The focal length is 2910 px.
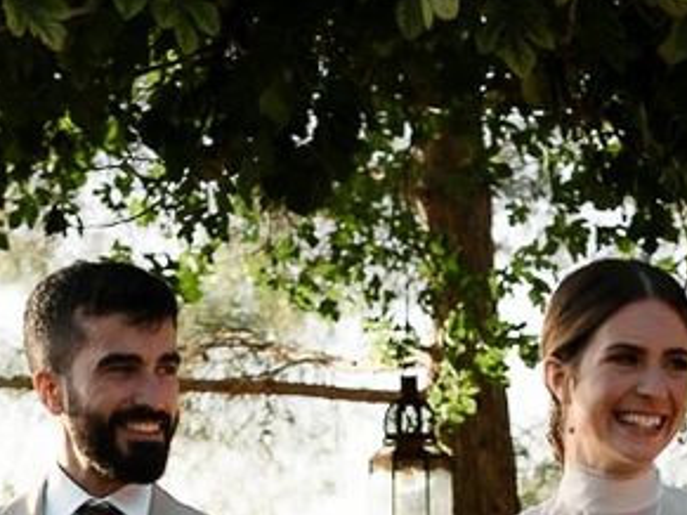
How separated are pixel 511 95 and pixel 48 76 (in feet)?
6.56

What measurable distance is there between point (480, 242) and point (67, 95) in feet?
25.6

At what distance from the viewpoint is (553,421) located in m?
5.48

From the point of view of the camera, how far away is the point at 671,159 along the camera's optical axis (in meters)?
8.97

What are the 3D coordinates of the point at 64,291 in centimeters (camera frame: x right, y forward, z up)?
(-52, 546, -6)

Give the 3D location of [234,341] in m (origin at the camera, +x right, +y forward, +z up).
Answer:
(-0.64, 17.22, -0.49)

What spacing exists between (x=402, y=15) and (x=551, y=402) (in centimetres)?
105

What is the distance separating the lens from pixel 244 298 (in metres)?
17.9

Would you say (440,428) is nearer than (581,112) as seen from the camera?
No

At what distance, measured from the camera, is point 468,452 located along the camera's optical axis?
1535 centimetres

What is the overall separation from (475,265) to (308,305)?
250 cm

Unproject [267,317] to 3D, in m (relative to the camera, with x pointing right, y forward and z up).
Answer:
(-0.45, 17.61, -0.36)

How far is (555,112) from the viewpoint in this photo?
8.72 m

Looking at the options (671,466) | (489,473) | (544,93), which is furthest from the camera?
(671,466)

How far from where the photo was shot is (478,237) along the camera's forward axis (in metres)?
16.2

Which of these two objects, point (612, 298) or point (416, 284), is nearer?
point (612, 298)

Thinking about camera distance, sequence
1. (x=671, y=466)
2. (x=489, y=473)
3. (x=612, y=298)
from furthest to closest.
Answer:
(x=671, y=466) > (x=489, y=473) > (x=612, y=298)

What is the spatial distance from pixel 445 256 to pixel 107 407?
25.6ft

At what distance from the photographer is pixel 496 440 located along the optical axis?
50.6 feet

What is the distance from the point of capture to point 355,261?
13335 millimetres

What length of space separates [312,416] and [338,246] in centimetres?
516

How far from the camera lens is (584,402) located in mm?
5232

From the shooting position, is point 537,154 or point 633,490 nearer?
point 633,490
